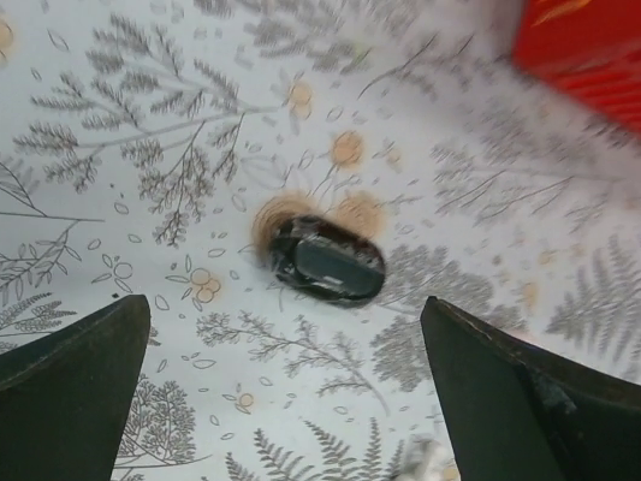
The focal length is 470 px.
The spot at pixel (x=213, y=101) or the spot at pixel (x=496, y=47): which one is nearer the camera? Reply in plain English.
It looks like the spot at pixel (x=213, y=101) is nearer.

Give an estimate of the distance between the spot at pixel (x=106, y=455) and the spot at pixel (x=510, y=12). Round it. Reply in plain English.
Roughly 12 inches in a straight line.

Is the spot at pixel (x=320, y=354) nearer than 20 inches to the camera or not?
Yep.

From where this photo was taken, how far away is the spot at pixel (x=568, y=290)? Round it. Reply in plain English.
Maybe 13 inches.

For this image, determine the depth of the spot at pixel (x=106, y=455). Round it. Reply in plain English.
It's 4 inches away.

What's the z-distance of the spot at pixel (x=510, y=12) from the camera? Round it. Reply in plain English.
It's about 12 inches away.

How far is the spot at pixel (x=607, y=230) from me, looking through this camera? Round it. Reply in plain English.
Somewhere near 14 inches.

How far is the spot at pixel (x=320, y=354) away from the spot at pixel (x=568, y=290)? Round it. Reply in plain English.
About 8 inches, straight-line.

